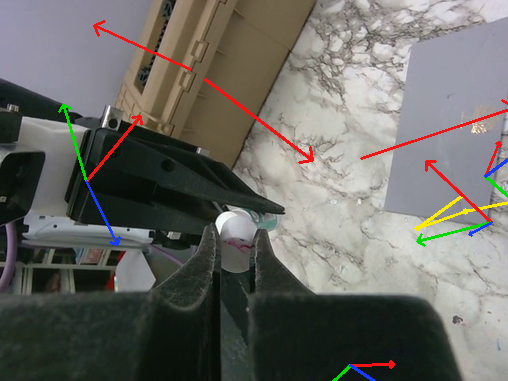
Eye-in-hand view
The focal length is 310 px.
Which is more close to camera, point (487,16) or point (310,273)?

point (487,16)

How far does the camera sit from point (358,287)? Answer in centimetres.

40.2 cm

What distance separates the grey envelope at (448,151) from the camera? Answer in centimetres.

34.5 cm

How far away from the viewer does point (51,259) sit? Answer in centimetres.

236.3 cm

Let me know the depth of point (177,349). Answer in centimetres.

5.4 cm

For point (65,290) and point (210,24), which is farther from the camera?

point (65,290)

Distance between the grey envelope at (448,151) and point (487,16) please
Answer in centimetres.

15.4 cm

